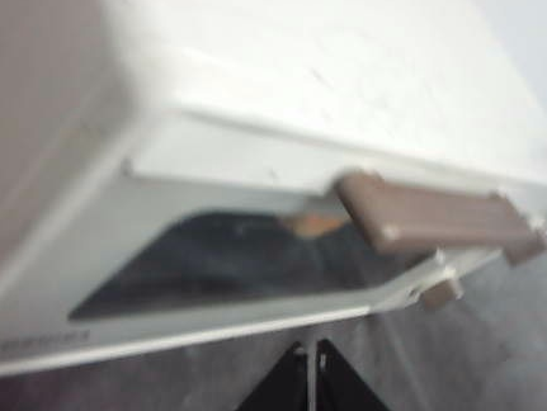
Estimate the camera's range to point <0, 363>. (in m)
roughly 0.240 m

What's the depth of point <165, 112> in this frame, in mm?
roughly 127 mm

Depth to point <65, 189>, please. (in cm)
roughly 14.3 cm

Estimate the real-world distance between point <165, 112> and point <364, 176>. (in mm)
roughly 83 mm

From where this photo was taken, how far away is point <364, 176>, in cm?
roughly 19.0 cm

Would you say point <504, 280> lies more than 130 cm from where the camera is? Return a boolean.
false

